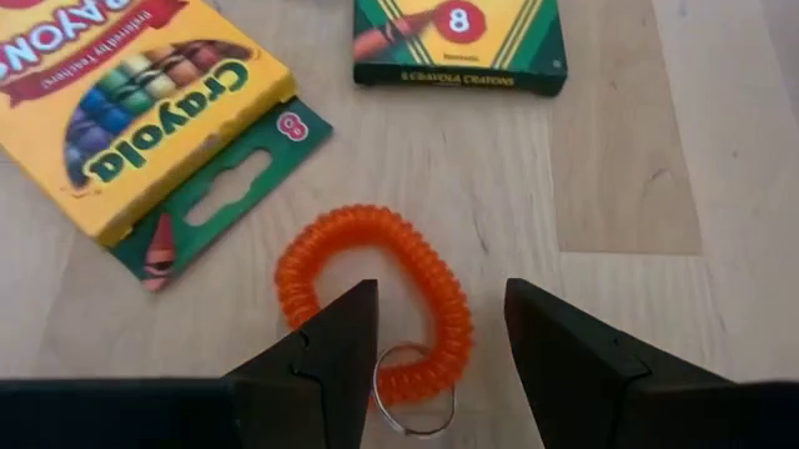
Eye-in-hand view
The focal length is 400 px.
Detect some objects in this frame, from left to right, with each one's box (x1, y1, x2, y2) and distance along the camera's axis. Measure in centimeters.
1. crayon box: [0, 0, 296, 247], 11.2 cm
2. orange coil keychain: [275, 205, 472, 405], 11.4 cm
3. crayon box: [353, 0, 568, 96], 13.1 cm

